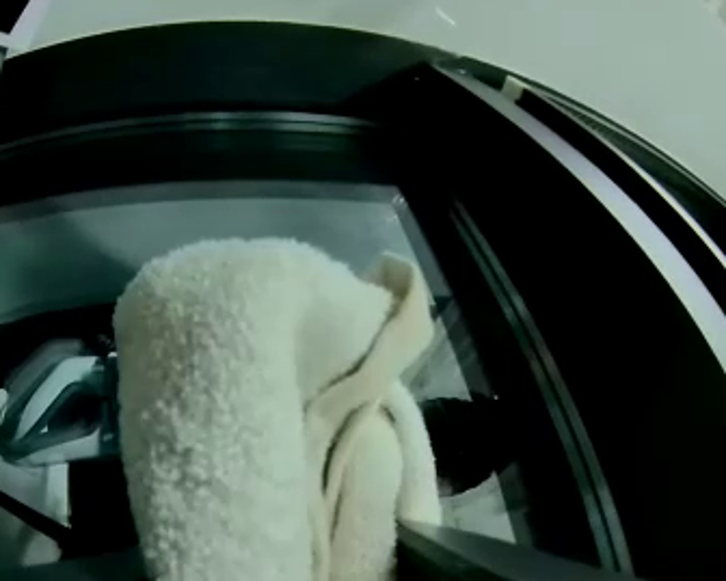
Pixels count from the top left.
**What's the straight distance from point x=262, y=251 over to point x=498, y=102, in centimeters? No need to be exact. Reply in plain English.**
distance from point x=262, y=251 to point x=498, y=102 is roughly 31 cm

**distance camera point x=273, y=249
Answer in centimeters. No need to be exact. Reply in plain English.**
Point x=273, y=249 lies at roughly 7 cm from the camera.

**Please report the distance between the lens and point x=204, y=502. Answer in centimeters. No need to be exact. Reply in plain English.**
Point x=204, y=502 lies at roughly 4 cm from the camera.

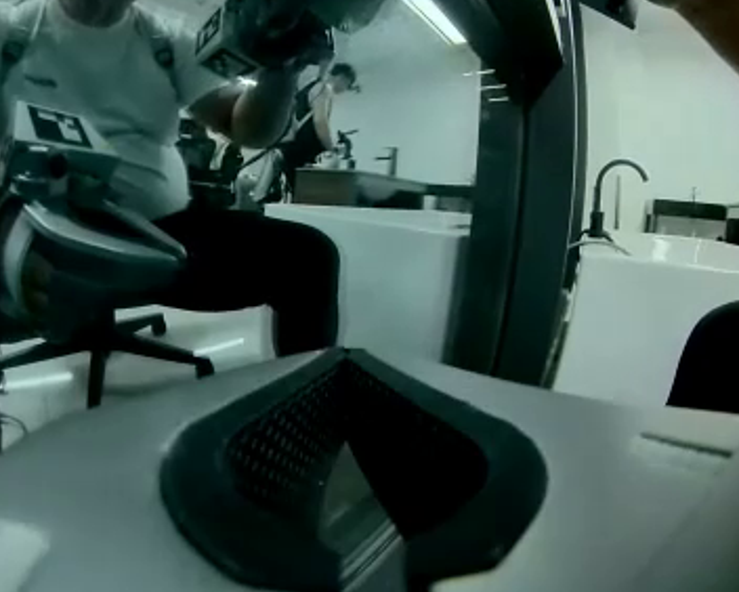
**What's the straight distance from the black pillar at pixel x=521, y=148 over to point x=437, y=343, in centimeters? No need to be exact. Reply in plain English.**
distance from the black pillar at pixel x=521, y=148 to point x=437, y=343 is roughly 44 cm

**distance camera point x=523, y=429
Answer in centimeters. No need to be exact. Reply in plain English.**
Point x=523, y=429 lies at roughly 7 cm from the camera.

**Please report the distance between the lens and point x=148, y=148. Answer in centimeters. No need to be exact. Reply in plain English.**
Point x=148, y=148 lies at roughly 42 cm from the camera.

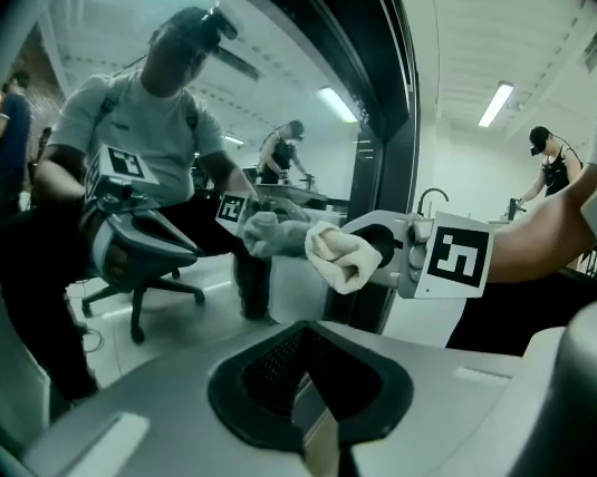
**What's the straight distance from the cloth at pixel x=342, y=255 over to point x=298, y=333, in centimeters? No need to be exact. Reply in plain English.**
distance from the cloth at pixel x=342, y=255 to point x=298, y=333 is roughly 9 cm

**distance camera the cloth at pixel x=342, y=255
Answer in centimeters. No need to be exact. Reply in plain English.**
The cloth at pixel x=342, y=255 lies at roughly 16 cm from the camera.

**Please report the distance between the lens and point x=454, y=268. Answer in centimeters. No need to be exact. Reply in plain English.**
Point x=454, y=268 lies at roughly 12 cm from the camera.

